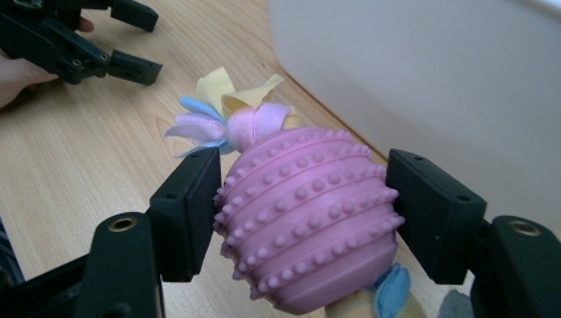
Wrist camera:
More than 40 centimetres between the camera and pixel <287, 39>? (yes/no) no
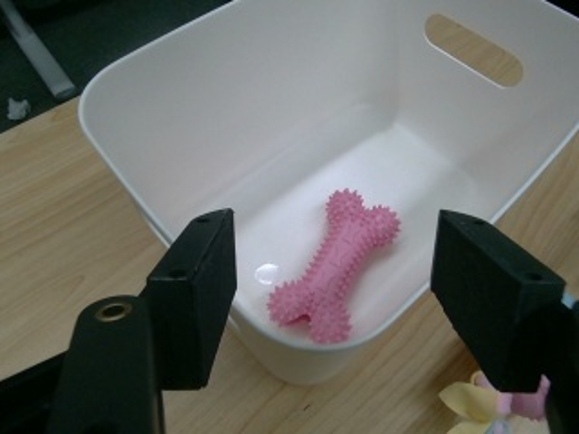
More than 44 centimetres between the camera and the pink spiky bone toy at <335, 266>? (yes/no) no
